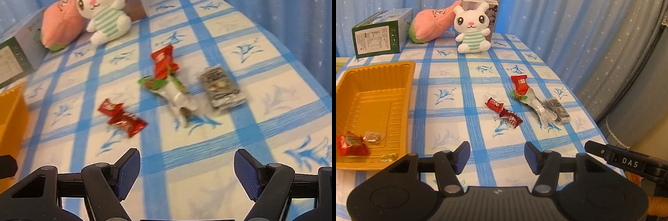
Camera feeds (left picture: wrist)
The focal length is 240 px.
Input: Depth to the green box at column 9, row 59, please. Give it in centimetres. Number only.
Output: 56.6
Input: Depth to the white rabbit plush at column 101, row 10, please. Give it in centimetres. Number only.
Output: 53.3
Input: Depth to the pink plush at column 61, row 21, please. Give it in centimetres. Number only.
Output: 60.4
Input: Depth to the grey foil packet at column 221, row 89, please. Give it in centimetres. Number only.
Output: 32.1
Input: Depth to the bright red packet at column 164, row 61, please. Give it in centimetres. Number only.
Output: 40.5
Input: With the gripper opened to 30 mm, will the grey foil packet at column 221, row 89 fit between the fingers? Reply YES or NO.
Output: NO
